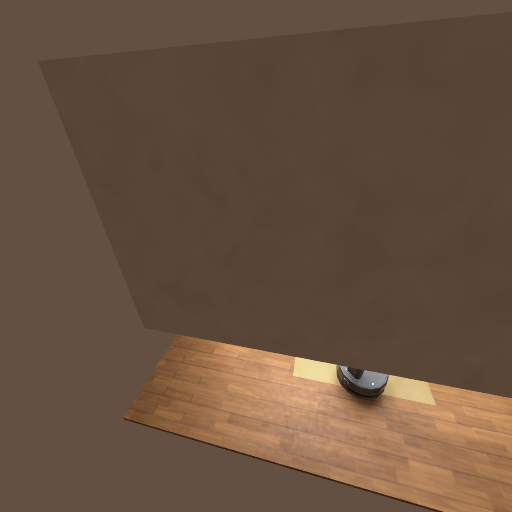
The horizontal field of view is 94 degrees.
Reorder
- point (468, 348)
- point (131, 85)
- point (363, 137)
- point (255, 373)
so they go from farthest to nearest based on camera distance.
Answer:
1. point (255, 373)
2. point (468, 348)
3. point (131, 85)
4. point (363, 137)

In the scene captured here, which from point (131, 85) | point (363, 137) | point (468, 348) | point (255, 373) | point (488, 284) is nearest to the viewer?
point (363, 137)

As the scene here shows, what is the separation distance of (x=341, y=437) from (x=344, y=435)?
0.040 m

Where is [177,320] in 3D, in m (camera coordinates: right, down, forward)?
(-0.726, 0.597, 2.184)

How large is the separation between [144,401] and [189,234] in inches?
92.52

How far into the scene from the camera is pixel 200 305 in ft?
6.560

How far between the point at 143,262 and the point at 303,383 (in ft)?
7.746

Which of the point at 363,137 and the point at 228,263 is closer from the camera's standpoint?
the point at 363,137

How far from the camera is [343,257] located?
4.769ft

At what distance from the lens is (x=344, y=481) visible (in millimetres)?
2138

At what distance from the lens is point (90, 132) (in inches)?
56.17

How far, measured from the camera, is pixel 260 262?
1.622 meters

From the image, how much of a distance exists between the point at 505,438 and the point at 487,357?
1.703 meters

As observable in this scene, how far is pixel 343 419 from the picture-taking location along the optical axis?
256.4 cm

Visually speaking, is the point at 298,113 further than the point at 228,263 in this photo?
No

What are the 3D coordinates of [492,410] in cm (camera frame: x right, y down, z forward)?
(260.2, 170.0, 259.6)

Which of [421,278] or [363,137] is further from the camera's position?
[421,278]

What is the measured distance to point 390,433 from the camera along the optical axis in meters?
2.441

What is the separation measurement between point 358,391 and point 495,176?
2.453 meters

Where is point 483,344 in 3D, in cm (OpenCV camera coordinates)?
(148.0, 57.6, 153.5)

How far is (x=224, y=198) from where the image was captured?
1440mm

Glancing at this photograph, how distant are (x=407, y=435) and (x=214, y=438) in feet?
6.517

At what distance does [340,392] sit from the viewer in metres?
2.809
